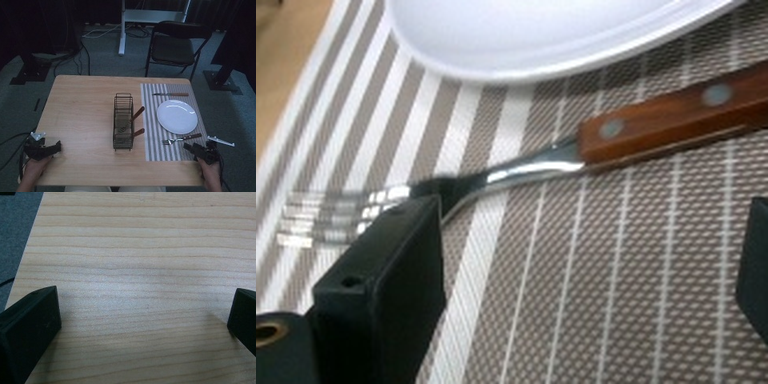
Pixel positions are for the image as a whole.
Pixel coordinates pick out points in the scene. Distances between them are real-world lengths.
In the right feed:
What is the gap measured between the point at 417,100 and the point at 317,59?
9.8cm

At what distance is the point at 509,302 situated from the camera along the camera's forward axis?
0.13m

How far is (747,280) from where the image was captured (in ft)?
0.28

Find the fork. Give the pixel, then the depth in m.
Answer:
(653, 134), 0.122 m

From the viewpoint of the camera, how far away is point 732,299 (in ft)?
0.34

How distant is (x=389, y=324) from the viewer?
7.4 cm

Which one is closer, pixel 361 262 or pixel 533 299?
pixel 361 262

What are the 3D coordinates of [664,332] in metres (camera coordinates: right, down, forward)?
(0.033, 0.031, 0.107)

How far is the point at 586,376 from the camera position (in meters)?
0.11

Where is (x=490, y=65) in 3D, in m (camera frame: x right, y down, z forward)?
(-0.006, -0.038, 0.155)

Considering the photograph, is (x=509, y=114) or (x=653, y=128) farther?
(x=509, y=114)

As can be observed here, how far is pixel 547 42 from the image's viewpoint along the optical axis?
15.6 cm

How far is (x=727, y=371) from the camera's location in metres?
0.10

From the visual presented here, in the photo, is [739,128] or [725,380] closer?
[725,380]

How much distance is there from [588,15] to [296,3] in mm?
233

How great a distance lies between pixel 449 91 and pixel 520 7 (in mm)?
40

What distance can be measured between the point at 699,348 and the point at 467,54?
4.59 inches

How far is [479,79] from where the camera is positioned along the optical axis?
0.16 m
